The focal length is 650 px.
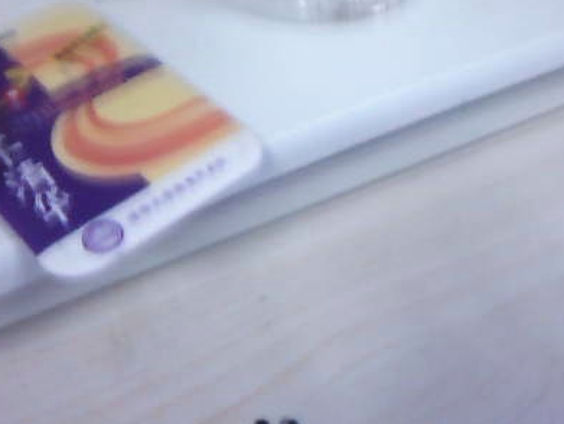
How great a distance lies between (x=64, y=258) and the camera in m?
0.172

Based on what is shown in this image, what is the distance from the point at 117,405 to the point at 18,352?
0.133 ft

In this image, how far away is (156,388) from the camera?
8.48 inches

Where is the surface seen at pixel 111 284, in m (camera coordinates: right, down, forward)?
(-0.060, 0.026, 0.242)

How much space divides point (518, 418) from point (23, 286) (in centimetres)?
15.0

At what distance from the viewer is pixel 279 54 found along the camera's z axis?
233mm

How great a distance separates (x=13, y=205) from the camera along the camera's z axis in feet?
0.604

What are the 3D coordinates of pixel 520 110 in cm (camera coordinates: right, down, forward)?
(9.8, -4.2, 26.1)

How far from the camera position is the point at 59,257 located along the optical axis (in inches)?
6.79

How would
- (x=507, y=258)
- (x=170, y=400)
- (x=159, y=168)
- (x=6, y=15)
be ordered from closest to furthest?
1. (x=159, y=168)
2. (x=170, y=400)
3. (x=507, y=258)
4. (x=6, y=15)

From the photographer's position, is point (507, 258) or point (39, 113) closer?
point (39, 113)

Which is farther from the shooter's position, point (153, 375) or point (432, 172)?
point (432, 172)

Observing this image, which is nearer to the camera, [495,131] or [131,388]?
[131,388]

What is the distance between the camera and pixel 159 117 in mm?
204

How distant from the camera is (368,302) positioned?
231 mm

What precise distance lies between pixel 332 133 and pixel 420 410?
0.091 meters

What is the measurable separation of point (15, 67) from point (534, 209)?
0.638 ft

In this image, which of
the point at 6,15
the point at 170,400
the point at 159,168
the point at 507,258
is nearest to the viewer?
the point at 159,168

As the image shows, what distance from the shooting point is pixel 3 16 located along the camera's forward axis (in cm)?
25.7

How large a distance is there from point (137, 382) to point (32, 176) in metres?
0.073

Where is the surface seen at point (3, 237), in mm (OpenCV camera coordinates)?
(-73, 6, 182)

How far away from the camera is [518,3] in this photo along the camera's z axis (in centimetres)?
24.7

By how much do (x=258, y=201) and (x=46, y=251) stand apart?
0.078 m
